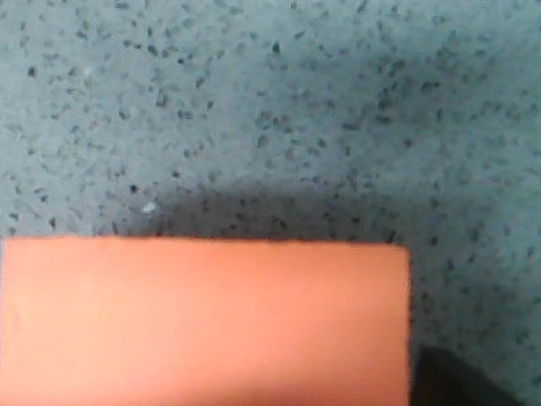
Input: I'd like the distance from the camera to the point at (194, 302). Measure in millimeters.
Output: Approx. 95 mm
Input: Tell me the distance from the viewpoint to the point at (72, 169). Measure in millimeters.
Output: Approx. 157 mm
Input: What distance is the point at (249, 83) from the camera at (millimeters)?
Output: Approx. 166 mm
